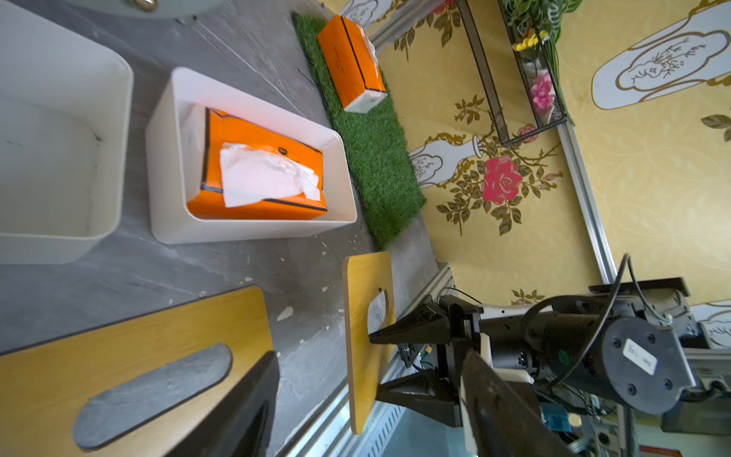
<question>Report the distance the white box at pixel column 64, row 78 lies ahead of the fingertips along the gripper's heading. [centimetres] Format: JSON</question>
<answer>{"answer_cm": 15.4}</answer>
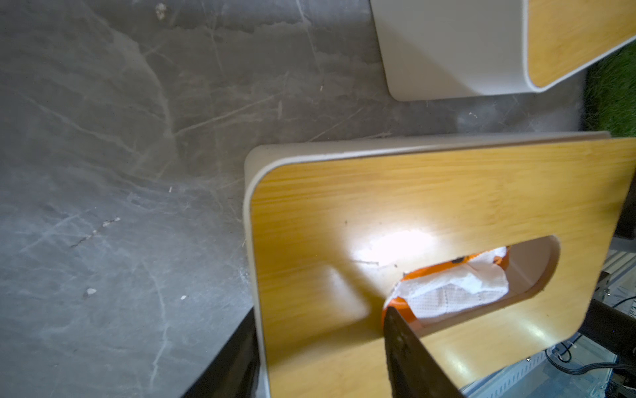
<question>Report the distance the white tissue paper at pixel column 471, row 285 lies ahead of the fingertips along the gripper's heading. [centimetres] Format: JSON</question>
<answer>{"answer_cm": 2.3}</answer>
